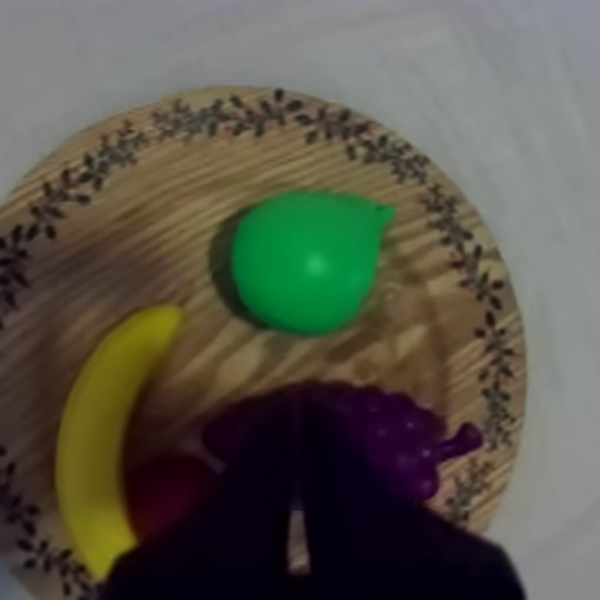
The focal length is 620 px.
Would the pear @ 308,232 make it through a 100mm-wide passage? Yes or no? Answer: Yes
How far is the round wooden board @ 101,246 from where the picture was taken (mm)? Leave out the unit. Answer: 315
